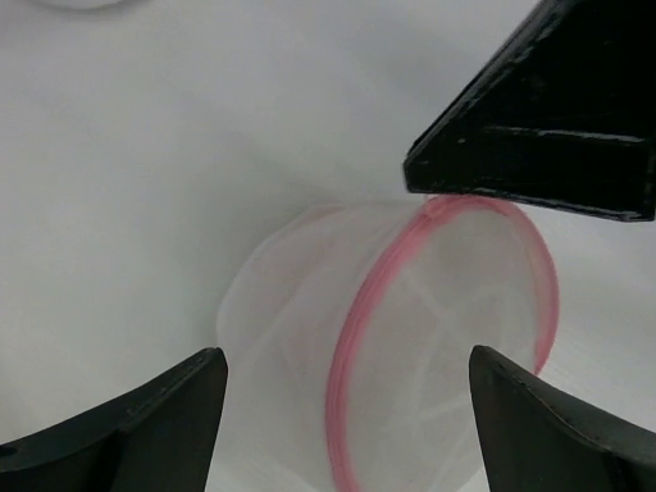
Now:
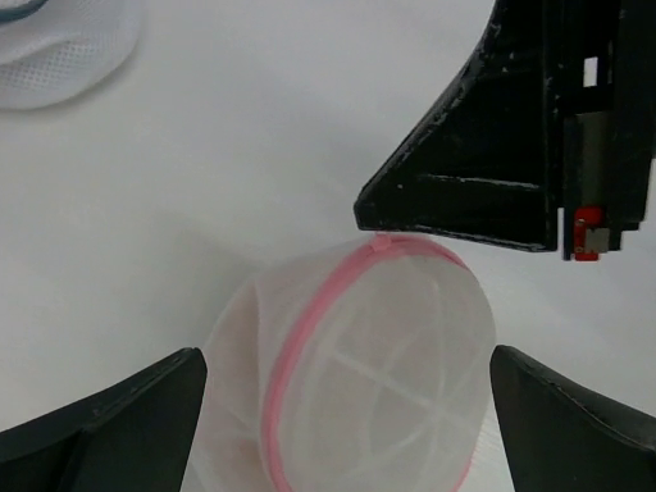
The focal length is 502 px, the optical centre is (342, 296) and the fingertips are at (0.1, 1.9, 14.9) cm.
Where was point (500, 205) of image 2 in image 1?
[587, 164]
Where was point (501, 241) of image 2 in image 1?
[584, 207]
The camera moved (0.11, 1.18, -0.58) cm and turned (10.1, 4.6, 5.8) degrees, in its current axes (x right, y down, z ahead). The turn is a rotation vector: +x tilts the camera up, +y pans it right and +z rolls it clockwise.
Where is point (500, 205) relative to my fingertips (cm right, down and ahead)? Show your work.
Same point in image 1: (587, 164)
Lens distortion: small
With the camera's turn undone = (587, 164) rotated by (-10.1, -4.6, -5.8) degrees = (523, 238)
Parallax in y = 238 − 205 = 33 px
Pixels from centre = 238 − 296 = -58 px
Depth = (focal length × move down − pixels from centre × move ahead) ÷ parallax = (502 × 1.18 − (-58) × (-0.58)) ÷ 33 = (592.36 − 33.64) ÷ 33 = 558.72 ÷ 33 = 16.9 cm
Right of the camera = (x − centre x) × depth ÷ focal length = (500 − 342) × 16.9 ÷ 502 = 5.3 cm
Down from the camera = (y − centre y) × depth ÷ focal length = (205 − 296) × 16.9 ÷ 502 = -3.1 cm
Offset = (right, down, depth) − fingertips = (5.3, -3.1, 16.9) − (0.1, 1.9, 14.9) = (5.2, -5.0, 2.0) cm
Between the fingers? no
